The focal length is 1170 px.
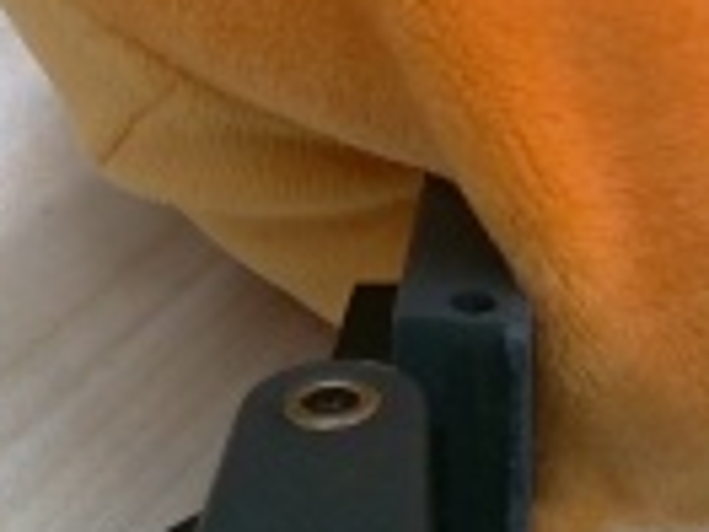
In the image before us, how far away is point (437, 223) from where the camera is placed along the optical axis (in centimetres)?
8.8

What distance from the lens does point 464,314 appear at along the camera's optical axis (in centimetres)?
7.9

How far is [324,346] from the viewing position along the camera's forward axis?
6.02 inches

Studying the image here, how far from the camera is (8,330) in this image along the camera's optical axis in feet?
0.489

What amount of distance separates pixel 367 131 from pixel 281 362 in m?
0.070

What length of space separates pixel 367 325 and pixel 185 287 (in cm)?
6.9

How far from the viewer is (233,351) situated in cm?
15.2

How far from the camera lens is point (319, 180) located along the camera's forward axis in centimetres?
10.0

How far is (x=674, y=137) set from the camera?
0.242ft

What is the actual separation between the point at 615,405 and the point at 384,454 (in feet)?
0.074

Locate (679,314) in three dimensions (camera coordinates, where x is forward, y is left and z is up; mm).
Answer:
(79, -23, -3)

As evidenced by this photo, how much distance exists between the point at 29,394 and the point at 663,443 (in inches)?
3.36

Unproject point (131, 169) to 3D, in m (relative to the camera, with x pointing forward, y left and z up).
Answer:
(0.109, 0.019, 0.009)

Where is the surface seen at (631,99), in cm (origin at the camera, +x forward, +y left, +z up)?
(7.3, -1.8, 1.1)

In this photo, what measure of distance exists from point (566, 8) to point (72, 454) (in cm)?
9.2

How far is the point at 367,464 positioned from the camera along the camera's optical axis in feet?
0.223

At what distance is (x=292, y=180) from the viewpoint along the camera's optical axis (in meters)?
0.101
